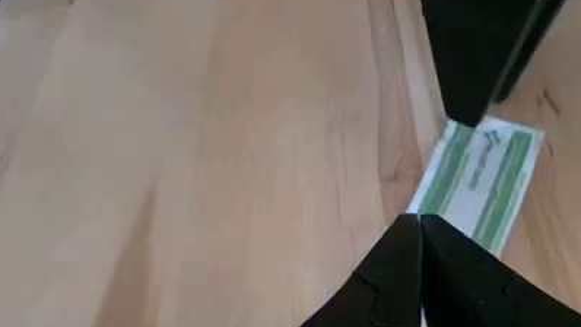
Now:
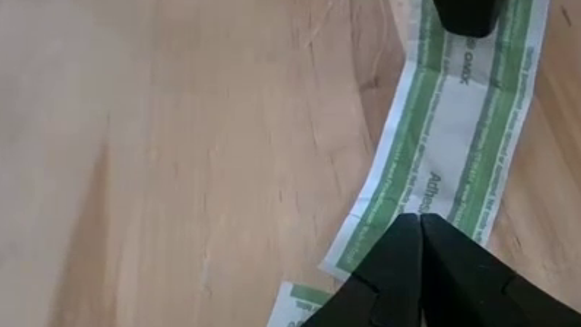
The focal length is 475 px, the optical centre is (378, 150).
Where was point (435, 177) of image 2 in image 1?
hidden
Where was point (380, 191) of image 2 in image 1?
hidden
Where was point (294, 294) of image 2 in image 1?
out of view
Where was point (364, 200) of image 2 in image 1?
hidden
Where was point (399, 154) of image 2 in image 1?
hidden
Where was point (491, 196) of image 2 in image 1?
hidden
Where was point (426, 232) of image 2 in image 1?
on the gripper
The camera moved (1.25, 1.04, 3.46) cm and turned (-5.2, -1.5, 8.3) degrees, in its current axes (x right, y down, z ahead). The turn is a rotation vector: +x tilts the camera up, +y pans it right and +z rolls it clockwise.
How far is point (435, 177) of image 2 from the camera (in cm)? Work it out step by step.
Match in image 1: hidden, so can't triangulate
Depth by eye ≈ 10.5 cm
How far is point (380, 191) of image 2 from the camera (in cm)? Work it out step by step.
Match in image 1: hidden, so can't triangulate
Depth by eye ≈ 10.8 cm
